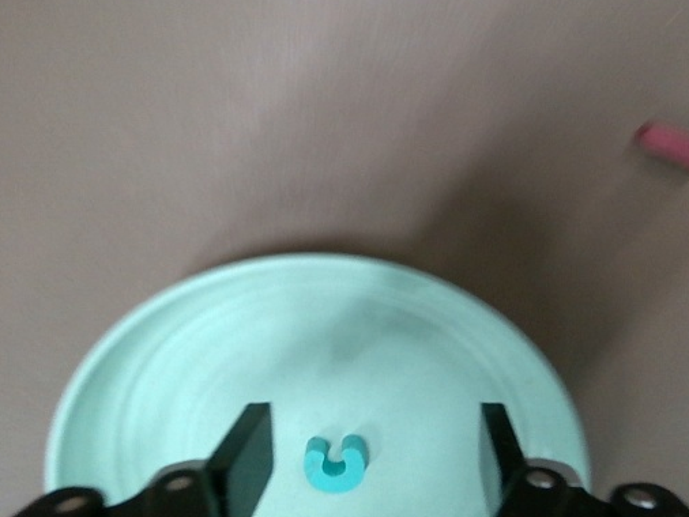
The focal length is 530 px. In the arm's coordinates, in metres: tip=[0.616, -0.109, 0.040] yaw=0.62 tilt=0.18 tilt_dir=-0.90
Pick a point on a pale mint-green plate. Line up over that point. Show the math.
Pale mint-green plate: pixel (372, 350)
Where the gripper would land: (380, 366)
Gap right in the image ≈ -0.003 m
Gap up in the image ≈ 0.007 m
Image right, in the arm's axes = (cos(yaw), sin(yaw)) = (cos(0.62), sin(0.62)) = (0.814, 0.581)
Image up, in the arm's axes = (-sin(yaw), cos(yaw)) = (-0.581, 0.814)
Move = gap right * image right + gap up * image up = -0.003 * (0.814, 0.581) + 0.007 * (-0.581, 0.814) = (-0.007, 0.004) m
Goal = tip + move = (0.616, -0.109) + (-0.007, 0.004) = (0.609, -0.105) m
Length of the move = sqrt((-0.007)^2 + 0.004^2) = 0.008 m
Lined up before the move (within 0.02 m)? 0.008 < 0.02, so yes
